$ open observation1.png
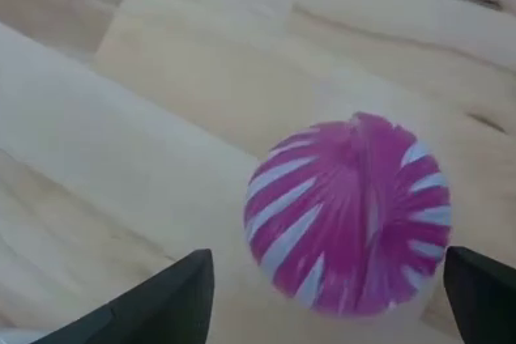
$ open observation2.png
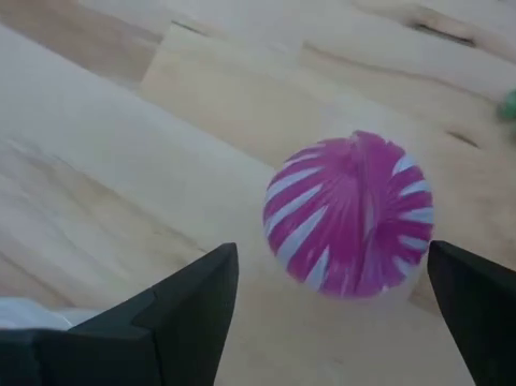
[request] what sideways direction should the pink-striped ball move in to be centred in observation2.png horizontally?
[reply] left
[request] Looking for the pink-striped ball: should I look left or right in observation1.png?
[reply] right
